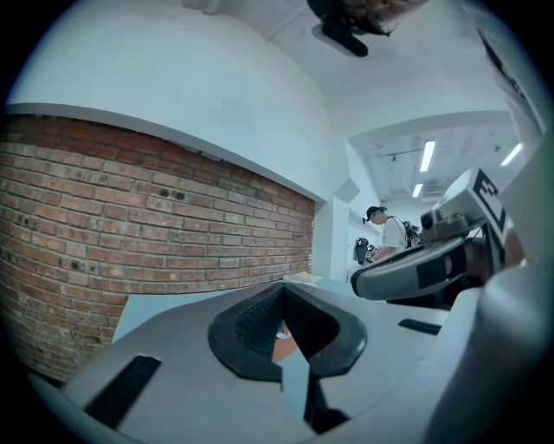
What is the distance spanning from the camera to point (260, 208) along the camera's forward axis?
78.1cm

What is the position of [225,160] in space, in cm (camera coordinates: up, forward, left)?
(31.9, 62.9, 28.8)

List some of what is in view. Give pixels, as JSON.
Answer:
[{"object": "person", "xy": [388, 230]}]

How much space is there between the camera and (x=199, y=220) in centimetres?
54.1

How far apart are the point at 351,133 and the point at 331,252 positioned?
4.049 ft

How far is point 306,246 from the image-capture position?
3.610 feet

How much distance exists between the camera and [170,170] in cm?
44.9

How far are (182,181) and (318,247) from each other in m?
1.08

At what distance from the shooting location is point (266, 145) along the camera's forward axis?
65.1 centimetres

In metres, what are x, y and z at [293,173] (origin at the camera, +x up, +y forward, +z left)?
(0.297, 0.795, -0.083)

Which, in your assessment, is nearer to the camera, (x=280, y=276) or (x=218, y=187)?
(x=218, y=187)

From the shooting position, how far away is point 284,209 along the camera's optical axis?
0.93 metres

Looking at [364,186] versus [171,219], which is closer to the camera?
[171,219]

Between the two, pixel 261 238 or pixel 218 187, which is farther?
pixel 261 238

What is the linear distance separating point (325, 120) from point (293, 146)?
0.89 m

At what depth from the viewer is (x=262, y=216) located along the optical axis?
2.593 feet

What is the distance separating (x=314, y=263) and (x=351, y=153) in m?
1.13

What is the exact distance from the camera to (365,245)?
7.237 feet
